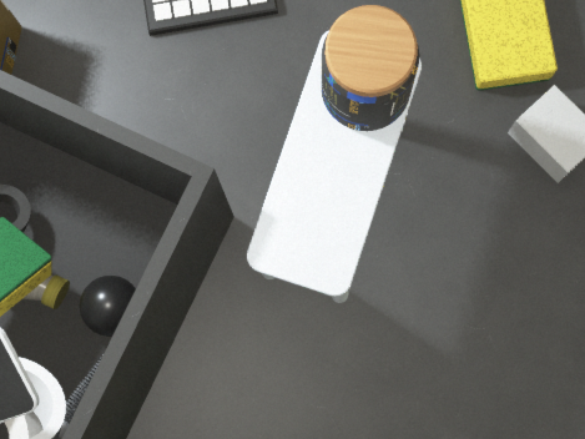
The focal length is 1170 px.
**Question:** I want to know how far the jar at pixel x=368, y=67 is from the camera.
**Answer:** Around 85.2 centimeters.

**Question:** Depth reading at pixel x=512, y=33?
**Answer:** Around 111.6 centimeters.

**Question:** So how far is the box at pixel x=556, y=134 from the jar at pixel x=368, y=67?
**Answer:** Around 29.9 centimeters.

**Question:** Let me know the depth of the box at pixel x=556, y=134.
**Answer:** Around 108.2 centimeters.

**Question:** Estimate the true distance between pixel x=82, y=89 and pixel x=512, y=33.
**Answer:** Around 42.2 centimeters.

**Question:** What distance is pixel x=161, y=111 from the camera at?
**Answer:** Around 114.5 centimeters.

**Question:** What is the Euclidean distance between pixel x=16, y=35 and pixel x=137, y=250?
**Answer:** Around 24.9 centimeters.

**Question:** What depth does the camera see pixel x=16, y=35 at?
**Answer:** Around 115.0 centimeters.

